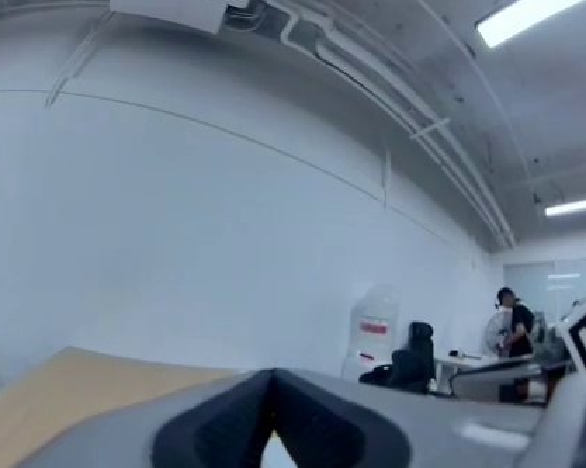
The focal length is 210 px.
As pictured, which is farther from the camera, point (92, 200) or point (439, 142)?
point (439, 142)

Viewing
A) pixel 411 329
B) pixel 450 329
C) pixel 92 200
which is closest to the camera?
pixel 92 200

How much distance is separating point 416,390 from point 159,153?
1915mm

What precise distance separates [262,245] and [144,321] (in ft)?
2.492

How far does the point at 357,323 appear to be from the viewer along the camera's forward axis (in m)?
1.410

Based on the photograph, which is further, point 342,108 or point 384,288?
point 342,108

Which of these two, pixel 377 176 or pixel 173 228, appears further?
pixel 377 176

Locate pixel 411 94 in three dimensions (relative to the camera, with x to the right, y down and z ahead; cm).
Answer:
(97.8, -115.3, 153.7)

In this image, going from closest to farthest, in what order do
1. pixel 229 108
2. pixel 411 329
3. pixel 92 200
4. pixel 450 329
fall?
pixel 92 200
pixel 229 108
pixel 411 329
pixel 450 329

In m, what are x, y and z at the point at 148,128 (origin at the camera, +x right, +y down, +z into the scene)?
(-0.821, -0.655, 1.036)

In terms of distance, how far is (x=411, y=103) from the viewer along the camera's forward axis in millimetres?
1675

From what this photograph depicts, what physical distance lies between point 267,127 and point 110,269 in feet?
4.357

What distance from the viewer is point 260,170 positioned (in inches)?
52.47

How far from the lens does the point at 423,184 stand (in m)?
2.490

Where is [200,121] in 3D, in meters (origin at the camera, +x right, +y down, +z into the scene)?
(-0.559, -0.728, 1.205)

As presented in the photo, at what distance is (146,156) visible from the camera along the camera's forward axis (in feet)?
3.288

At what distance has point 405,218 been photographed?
82.31 inches

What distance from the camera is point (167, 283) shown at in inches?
36.09

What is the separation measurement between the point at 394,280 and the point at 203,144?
1.831 metres

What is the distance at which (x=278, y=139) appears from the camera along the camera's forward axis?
1.467 meters

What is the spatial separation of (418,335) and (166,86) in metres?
2.911

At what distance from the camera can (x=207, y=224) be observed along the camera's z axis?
42.79 inches

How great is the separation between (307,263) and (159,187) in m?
0.983
